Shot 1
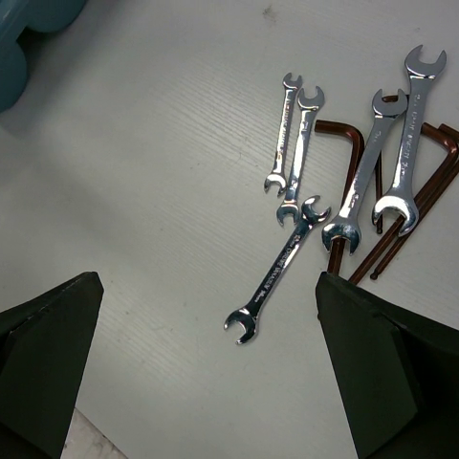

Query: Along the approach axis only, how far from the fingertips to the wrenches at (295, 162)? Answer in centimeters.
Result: around 19.2 centimetres
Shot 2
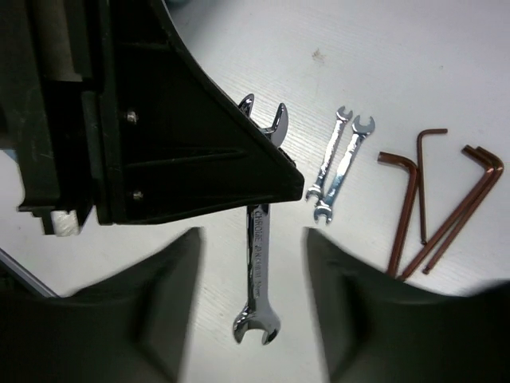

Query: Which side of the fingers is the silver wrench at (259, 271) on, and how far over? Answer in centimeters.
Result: 0.4 centimetres to the right
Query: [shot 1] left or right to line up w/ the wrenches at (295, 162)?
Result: right
